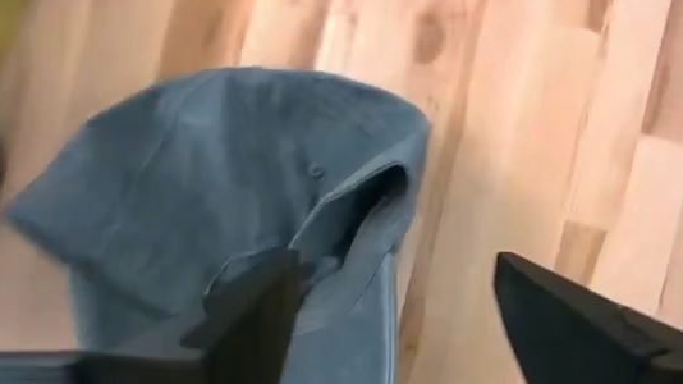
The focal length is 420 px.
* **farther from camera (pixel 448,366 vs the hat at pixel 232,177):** pixel 448,366
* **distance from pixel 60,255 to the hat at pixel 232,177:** 8 cm
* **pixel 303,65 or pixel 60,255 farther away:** pixel 303,65
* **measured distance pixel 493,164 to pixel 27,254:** 28 cm
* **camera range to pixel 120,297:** 21 cm
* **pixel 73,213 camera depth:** 20 cm
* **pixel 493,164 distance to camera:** 27 cm
